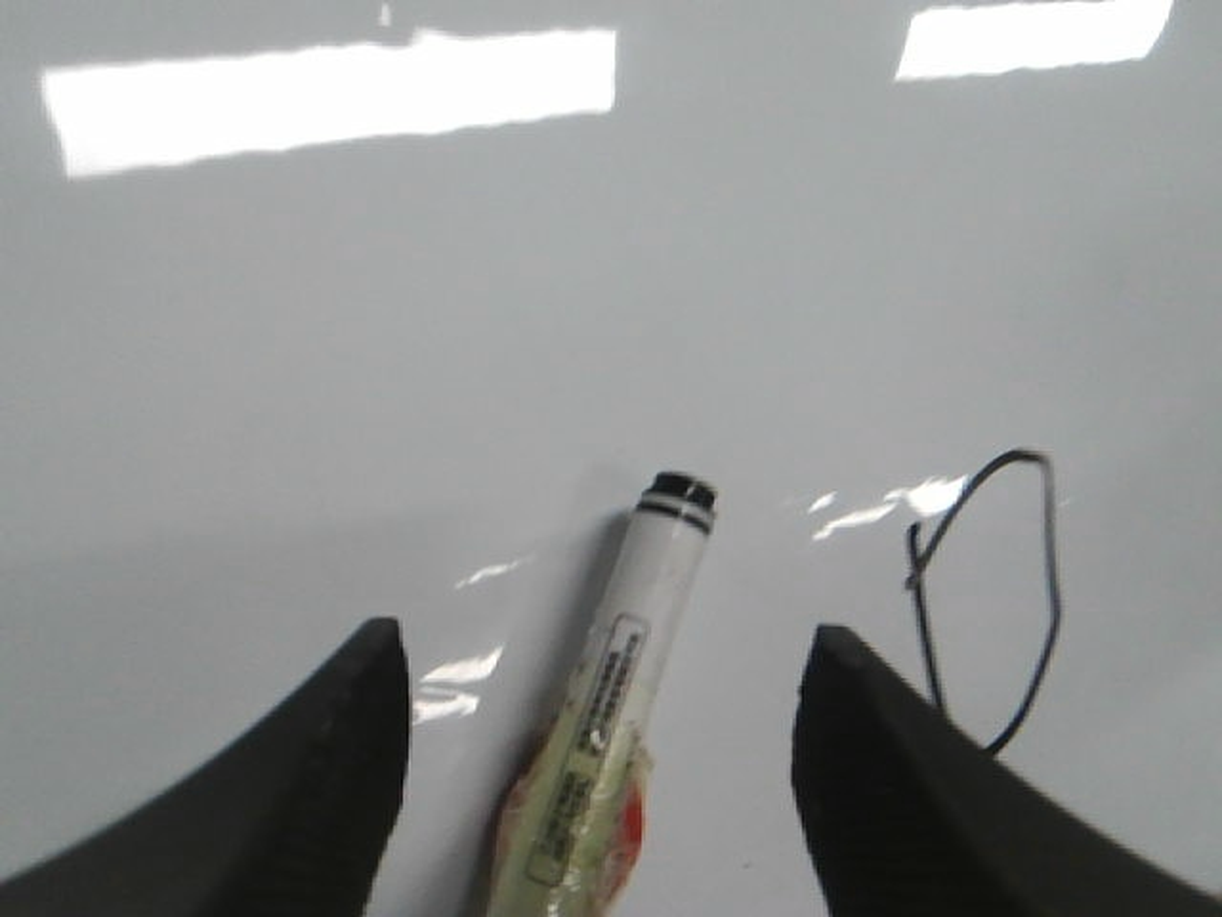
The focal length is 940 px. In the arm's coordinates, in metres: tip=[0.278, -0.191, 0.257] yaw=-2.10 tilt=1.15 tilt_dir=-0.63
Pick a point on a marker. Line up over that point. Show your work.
Marker: at (623, 698)
Spot straight below the gripper: (517, 868)
Offset right in the image ~ 0.014 m
Offset up in the image ~ 0.024 m
Image right, in the arm's axes = (cos(yaw), sin(yaw)) = (cos(-2.10), sin(-2.10)) = (-0.505, -0.863)
Image up, in the arm's axes = (-sin(yaw), cos(yaw)) = (0.863, -0.505)
Move = offset right * image right + offset up * image up = 0.014 * (-0.505, -0.863) + 0.024 * (0.863, -0.505) = (0.014, -0.024) m
New position = tip + move = (0.278, -0.191) + (0.014, -0.024) = (0.292, -0.215) m
Distance to move = sqrt(0.014**2 + (-0.024)**2) = 0.028 m
Lined up to begin with (within 0.02 m)? 0.028 >= 0.02, so no
